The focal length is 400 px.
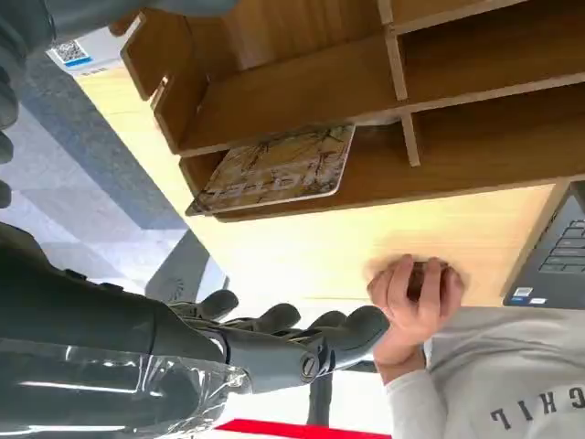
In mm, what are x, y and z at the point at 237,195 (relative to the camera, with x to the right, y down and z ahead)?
(-19, -8, 136)

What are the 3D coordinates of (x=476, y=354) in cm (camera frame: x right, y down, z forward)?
(35.4, 26.0, 76.7)

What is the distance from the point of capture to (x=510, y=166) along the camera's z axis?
0.150 meters

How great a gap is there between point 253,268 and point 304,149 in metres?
0.430

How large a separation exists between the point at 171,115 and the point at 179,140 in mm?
12

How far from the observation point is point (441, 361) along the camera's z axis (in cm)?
81.5

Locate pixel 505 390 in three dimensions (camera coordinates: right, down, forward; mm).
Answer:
(379, 306, 711)

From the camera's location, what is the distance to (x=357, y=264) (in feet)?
1.708

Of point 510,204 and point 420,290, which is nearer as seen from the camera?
point 510,204

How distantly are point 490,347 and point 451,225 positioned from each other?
0.473 metres

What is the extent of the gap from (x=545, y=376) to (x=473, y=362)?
0.116 m

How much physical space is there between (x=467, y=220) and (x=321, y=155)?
0.312 metres

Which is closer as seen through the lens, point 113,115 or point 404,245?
point 113,115

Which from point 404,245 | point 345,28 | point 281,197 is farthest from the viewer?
point 404,245

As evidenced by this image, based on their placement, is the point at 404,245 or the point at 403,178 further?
the point at 404,245

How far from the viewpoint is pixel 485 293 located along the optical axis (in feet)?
1.785

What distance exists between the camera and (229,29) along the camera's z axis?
19.4cm

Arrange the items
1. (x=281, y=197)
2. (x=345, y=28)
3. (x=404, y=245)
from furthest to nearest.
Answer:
(x=404, y=245) > (x=345, y=28) > (x=281, y=197)

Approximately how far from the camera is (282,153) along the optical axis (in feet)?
0.500

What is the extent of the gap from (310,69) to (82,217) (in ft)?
6.372

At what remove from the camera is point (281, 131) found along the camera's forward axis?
0.163 m

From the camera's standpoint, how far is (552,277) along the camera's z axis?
1.523 ft

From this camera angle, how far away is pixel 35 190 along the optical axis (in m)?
1.686
